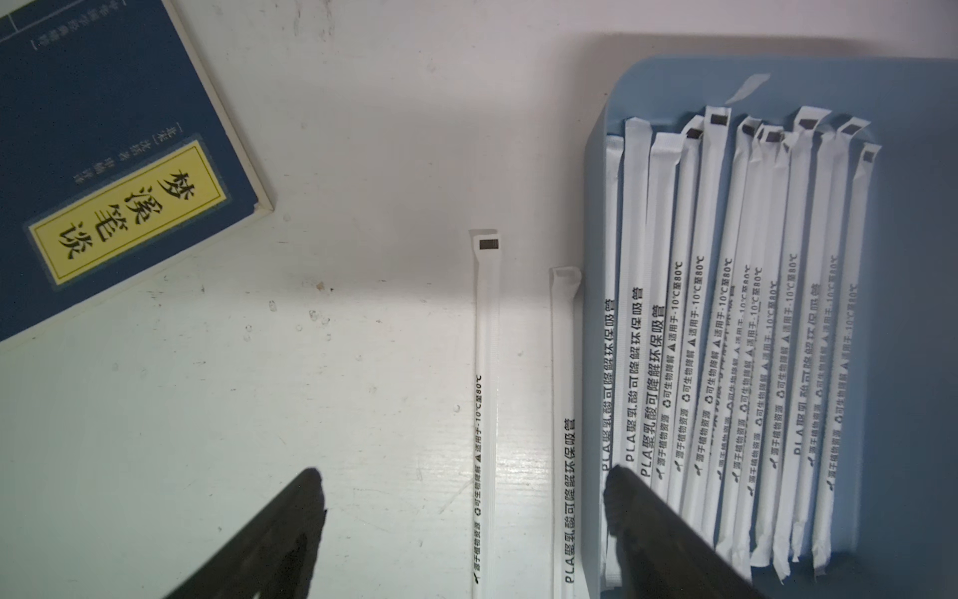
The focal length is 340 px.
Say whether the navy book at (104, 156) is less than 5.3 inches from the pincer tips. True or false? False.
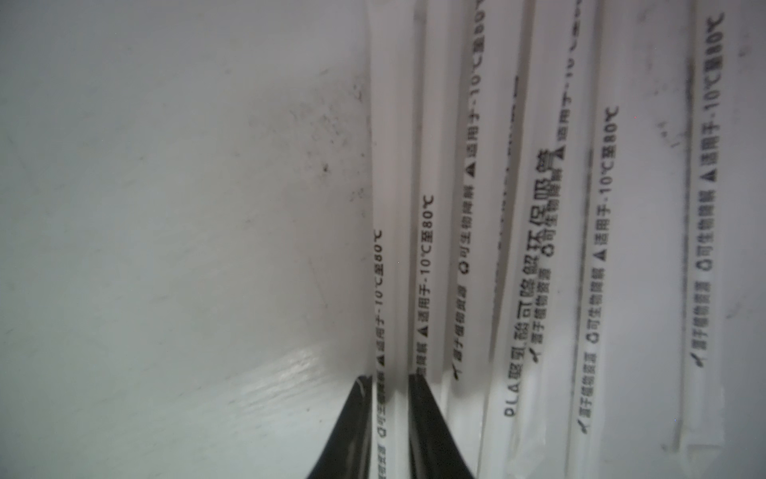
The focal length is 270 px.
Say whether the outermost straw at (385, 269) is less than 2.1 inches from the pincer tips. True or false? True.
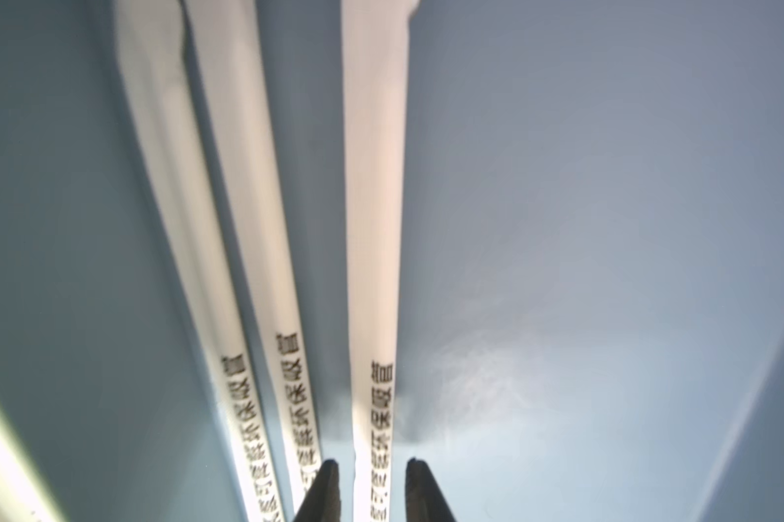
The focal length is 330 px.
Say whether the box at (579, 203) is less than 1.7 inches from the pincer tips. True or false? False.
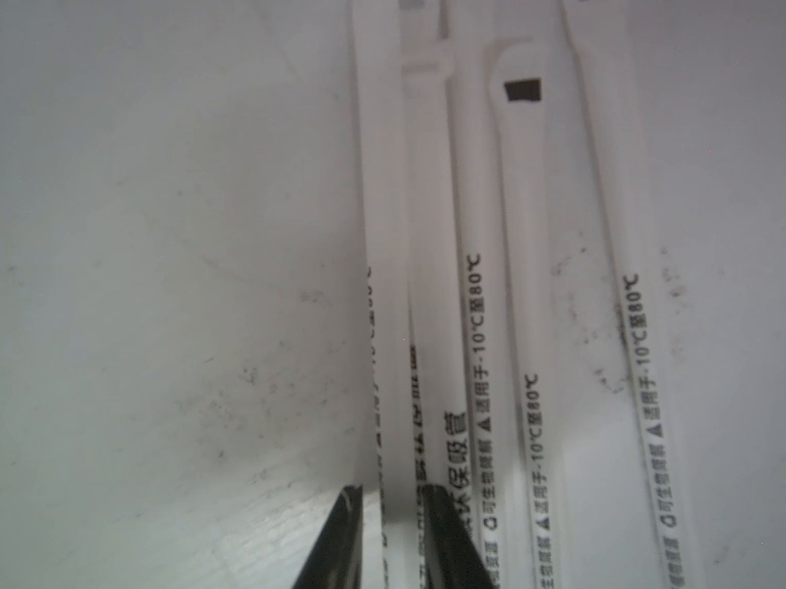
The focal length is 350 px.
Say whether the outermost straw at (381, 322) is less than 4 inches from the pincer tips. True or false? True.
